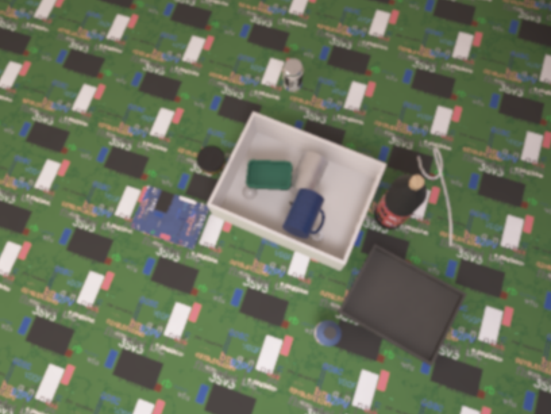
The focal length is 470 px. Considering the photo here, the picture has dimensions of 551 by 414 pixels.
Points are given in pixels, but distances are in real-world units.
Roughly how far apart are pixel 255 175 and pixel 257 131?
7.40 inches

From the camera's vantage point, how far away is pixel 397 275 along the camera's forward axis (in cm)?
133.2

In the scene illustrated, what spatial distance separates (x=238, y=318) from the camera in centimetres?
131.5

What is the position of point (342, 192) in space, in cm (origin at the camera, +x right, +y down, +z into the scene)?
(19.6, -4.1, 140.0)

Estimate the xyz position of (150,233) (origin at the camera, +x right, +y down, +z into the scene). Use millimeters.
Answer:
(-363, 77, 1369)

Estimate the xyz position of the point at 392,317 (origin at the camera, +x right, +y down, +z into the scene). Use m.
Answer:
(0.321, 0.303, 1.303)

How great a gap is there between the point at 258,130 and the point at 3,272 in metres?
0.859

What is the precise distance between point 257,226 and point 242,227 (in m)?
0.124

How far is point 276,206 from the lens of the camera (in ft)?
4.575

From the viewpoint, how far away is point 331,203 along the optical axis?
1.392m

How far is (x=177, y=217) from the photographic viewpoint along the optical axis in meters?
1.380

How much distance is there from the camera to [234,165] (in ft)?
4.455

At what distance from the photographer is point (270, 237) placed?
131.9cm

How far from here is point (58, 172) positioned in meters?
1.445

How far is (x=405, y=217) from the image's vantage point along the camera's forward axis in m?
1.226
